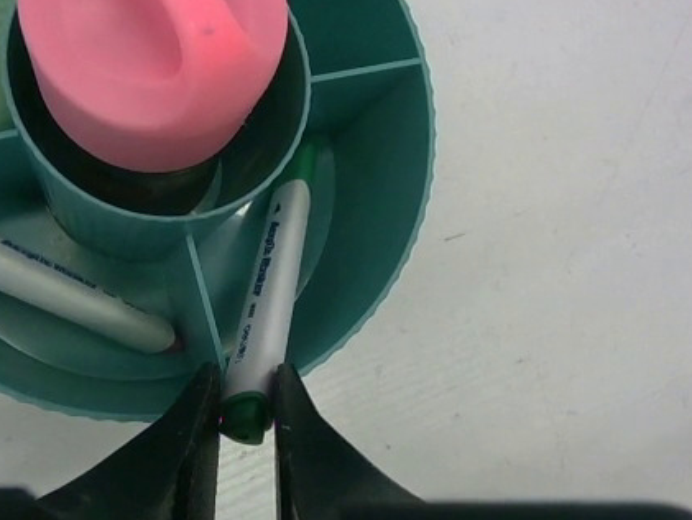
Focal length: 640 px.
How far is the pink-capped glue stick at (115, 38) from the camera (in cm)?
9.8
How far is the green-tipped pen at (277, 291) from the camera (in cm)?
15.6
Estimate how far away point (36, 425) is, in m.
0.232
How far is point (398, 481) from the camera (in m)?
0.268
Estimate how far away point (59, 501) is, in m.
0.075
